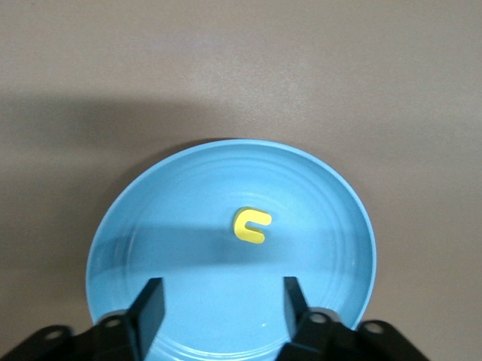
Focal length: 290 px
Q: Quick sanity check: is the letter at x=240, y=224 closer than 3 cm to the end effector tips? Yes or no?
A: no
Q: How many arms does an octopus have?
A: An octopus has eight arms.
Q: Forward distance along the gripper's axis, fingertips to the plate at x=151, y=226, in cm?
A: Approximately 3.7 cm.
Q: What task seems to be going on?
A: Picking up or placing a small object
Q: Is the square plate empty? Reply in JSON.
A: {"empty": false, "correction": "The plate is round, not square."}
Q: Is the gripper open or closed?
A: The gripper is open.
